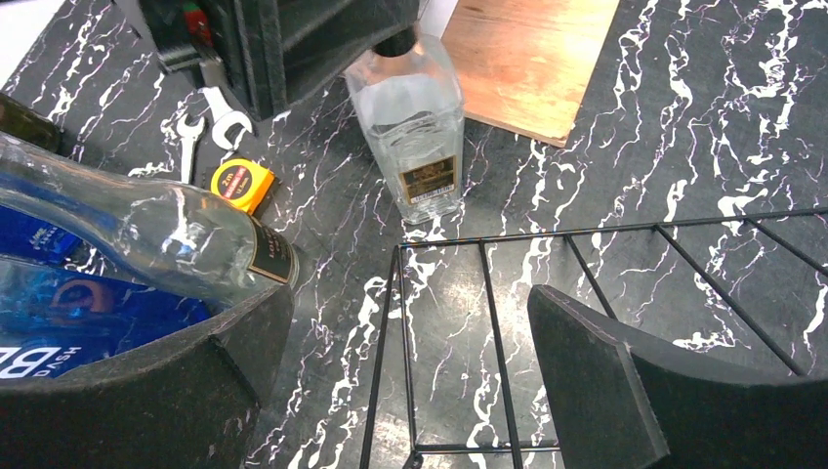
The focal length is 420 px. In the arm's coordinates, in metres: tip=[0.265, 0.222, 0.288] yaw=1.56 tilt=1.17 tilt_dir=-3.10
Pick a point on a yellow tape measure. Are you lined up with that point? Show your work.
Yellow tape measure: pixel (242, 180)
Going straight down, the gripper lands at: (440, 338)
Offset right in the picture ~ -0.205 m
Offset up in the picture ~ 0.168 m
Picture right, in the arm's axes = (cos(yaw), sin(yaw)) = (cos(1.56), sin(1.56)) = (0.011, 1.000)
Picture up, in the arm's axes = (-sin(yaw), cos(yaw)) = (-1.000, 0.011)
Move = offset right * picture right + offset up * picture up = -0.205 * (0.011, 1.000) + 0.168 * (-1.000, 0.011) = (-0.170, -0.203) m
New position = tip + move = (0.265, 0.222) + (-0.170, -0.203) = (0.095, 0.019) m
Distance to move = sqrt((-0.170)**2 + (-0.203)**2) = 0.265 m
Lined up (within 0.02 m)? 0.265 >= 0.02, so no
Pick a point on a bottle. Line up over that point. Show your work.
Bottle: pixel (403, 83)
Going straight down, the gripper lands at: (440, 338)
Offset right in the picture ~ -0.003 m
Offset up in the picture ~ 0.129 m
Picture right, in the arm's axes = (cos(yaw), sin(yaw)) = (cos(1.56), sin(1.56)) = (0.011, 1.000)
Picture up, in the arm's axes = (-sin(yaw), cos(yaw)) = (-1.000, 0.011)
Move = offset right * picture right + offset up * picture up = -0.003 * (0.011, 1.000) + 0.129 * (-1.000, 0.011) = (-0.129, -0.002) m
New position = tip + move = (0.265, 0.222) + (-0.129, -0.002) = (0.136, 0.220) m
Distance to move = sqrt((-0.129)**2 + (-0.002)**2) = 0.129 m
Lined up before the move (within 0.02 m)? 0.129 >= 0.02, so no
